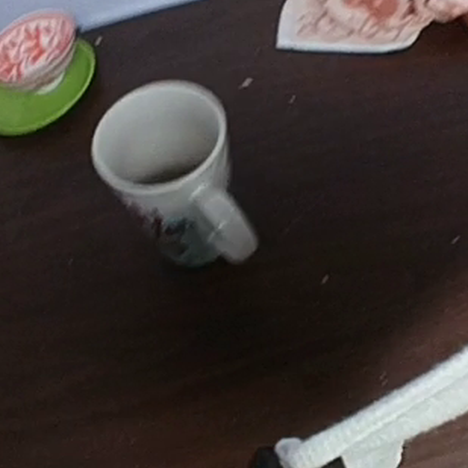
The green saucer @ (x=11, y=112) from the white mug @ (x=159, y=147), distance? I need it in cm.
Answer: Roughly 26.5 centimetres in a straight line.
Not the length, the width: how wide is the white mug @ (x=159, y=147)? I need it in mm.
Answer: About 79 millimetres across.
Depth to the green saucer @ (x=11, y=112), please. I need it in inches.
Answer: Somewhere near 20.5 inches.
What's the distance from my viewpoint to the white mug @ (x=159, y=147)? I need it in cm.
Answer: 38.5 centimetres from the camera.
